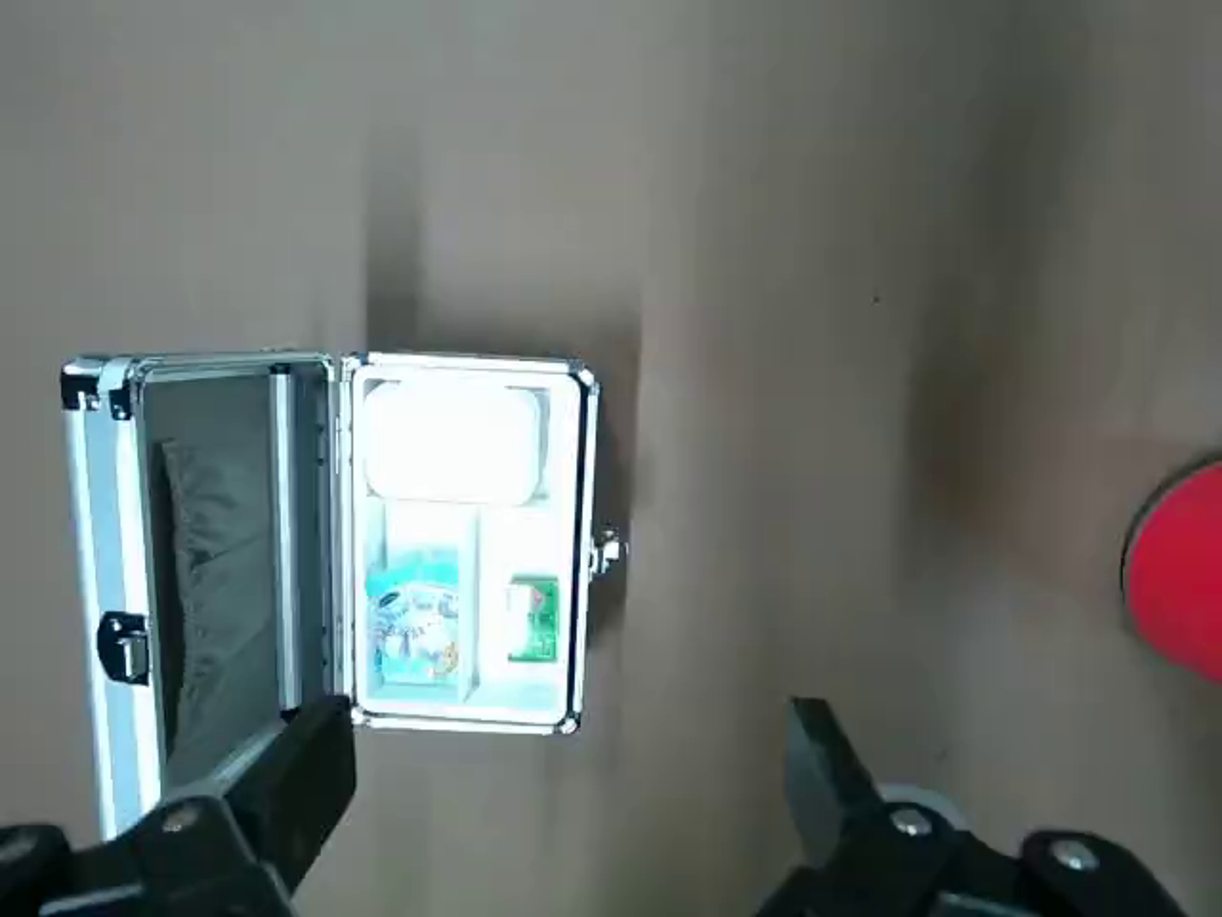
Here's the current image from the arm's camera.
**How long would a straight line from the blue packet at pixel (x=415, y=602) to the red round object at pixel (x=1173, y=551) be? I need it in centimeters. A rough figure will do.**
I get 58 cm.

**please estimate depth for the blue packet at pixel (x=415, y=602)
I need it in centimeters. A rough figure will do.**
51 cm.

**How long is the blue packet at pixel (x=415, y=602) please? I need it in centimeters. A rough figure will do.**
Maybe 10 cm.

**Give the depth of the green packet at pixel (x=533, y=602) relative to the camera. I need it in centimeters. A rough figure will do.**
51 cm or so.

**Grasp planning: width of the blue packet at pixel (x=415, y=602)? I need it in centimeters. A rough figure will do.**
It measures about 6 cm.

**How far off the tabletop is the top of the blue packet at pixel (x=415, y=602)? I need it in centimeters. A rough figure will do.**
It reaches 10 cm.

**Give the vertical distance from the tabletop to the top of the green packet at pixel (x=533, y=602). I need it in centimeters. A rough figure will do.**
Its top is 11 cm up.

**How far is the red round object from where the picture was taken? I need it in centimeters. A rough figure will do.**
I'd estimate 57 cm.

